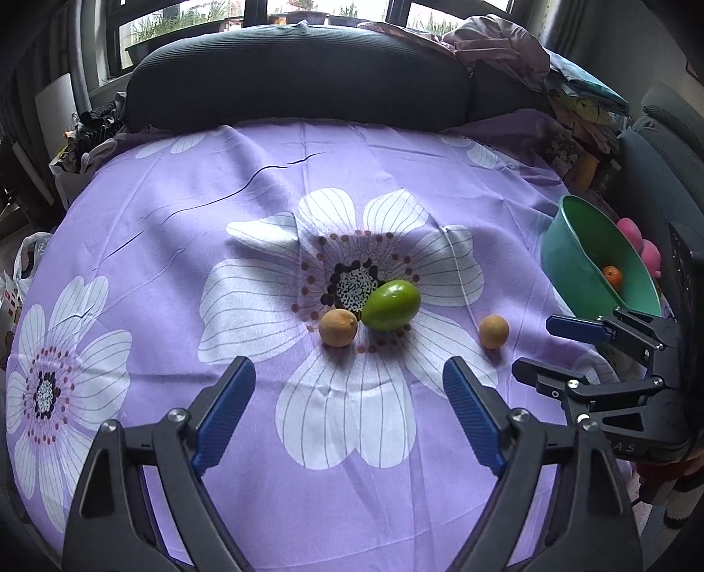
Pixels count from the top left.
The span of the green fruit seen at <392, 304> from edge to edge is 0.044 m.
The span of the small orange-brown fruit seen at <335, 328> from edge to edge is 0.026 m.
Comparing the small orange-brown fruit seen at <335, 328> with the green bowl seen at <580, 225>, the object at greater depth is the green bowl.
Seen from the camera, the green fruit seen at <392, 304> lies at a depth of 0.183 m.
